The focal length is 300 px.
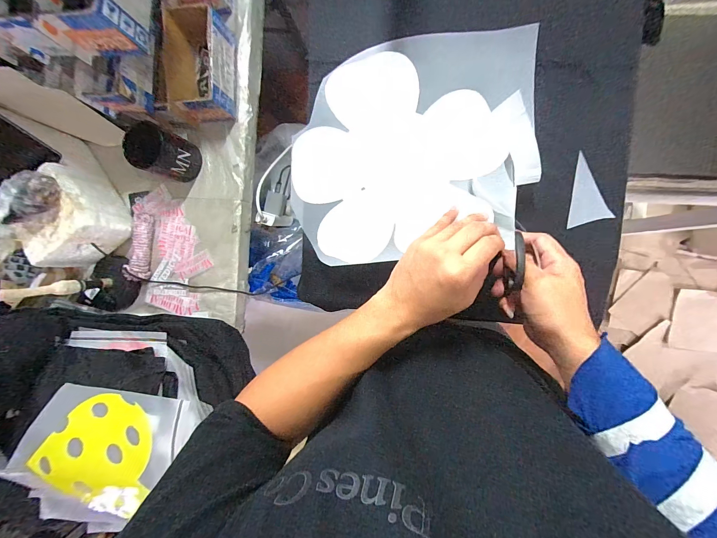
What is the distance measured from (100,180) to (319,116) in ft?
1.722

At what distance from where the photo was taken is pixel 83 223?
53.4 centimetres

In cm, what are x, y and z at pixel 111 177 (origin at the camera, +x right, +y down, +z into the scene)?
(-53.9, -19.8, 66.0)

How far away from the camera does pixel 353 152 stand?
0.414 m

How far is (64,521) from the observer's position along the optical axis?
0.614 meters

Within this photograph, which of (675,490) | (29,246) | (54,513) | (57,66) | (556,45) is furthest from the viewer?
(54,513)

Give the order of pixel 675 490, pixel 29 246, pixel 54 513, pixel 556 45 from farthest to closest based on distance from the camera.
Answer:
pixel 54 513 > pixel 29 246 > pixel 556 45 > pixel 675 490

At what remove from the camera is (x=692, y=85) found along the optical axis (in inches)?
16.62

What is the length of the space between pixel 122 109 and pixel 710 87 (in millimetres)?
890

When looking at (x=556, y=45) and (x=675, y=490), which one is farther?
(x=556, y=45)

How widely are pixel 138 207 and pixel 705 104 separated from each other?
95.9 centimetres

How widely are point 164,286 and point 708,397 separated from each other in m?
1.822

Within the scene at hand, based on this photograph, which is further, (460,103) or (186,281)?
(186,281)

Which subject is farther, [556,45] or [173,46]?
[173,46]

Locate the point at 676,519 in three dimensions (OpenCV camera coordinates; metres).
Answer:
(0.240, 0.188, 0.228)

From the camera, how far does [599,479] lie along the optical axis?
0.823 feet

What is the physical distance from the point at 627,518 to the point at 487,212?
28.6cm

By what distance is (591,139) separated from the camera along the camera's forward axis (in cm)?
36.1

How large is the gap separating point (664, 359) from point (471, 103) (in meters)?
1.321

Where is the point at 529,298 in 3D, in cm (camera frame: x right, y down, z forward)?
(16.5, 2.9, 29.2)

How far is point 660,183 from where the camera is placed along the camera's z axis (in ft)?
1.440

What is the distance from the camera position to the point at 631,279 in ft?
3.734

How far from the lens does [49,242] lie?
1.779 feet
